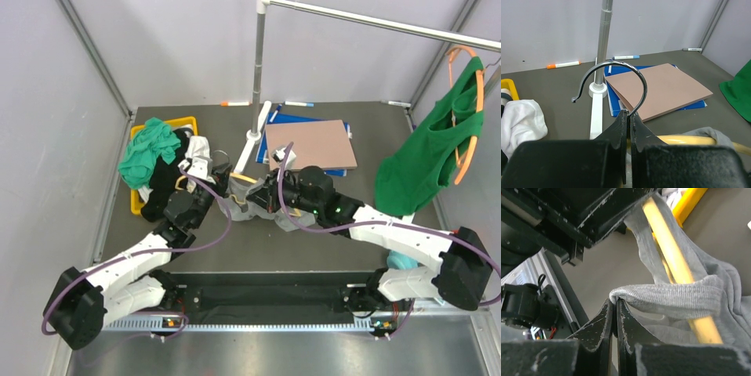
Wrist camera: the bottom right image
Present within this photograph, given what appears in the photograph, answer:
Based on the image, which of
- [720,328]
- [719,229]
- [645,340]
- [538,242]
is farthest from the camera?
[719,229]

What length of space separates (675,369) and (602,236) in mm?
153

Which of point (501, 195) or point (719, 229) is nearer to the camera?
point (501, 195)

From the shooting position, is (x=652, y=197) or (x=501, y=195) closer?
(x=501, y=195)

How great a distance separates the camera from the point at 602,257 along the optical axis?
49.2 cm

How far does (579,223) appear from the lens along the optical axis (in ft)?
0.514

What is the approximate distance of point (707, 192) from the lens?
407mm

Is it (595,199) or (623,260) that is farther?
(623,260)

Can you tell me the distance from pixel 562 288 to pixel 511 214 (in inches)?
16.82

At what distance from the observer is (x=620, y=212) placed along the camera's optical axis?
0.165 m

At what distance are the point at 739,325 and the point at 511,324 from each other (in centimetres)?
38.4

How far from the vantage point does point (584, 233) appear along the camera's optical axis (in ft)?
0.534

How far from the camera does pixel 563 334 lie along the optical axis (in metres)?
0.453

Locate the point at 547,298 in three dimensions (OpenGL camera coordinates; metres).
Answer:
(-0.213, -0.045, -0.522)

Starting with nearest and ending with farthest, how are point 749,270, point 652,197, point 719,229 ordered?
1. point 652,197
2. point 749,270
3. point 719,229

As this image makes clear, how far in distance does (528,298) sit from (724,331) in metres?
0.352

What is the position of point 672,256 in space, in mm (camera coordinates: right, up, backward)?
(33, 18, -140)

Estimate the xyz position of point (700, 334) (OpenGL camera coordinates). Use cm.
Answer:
(4.9, -3.4, -12.9)

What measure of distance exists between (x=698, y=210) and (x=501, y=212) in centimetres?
37.7

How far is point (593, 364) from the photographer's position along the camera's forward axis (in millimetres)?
46

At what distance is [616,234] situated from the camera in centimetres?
49.6

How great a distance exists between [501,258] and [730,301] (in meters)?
0.266

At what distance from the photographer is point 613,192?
146 millimetres
